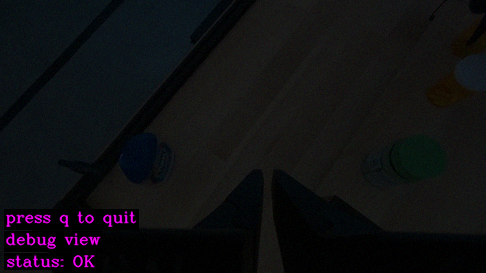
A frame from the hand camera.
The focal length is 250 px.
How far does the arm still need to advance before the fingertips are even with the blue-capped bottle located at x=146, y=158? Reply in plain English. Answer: That'd be 19.4 centimeters.
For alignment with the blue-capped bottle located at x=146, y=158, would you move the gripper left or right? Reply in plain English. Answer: Left, judging by the image.
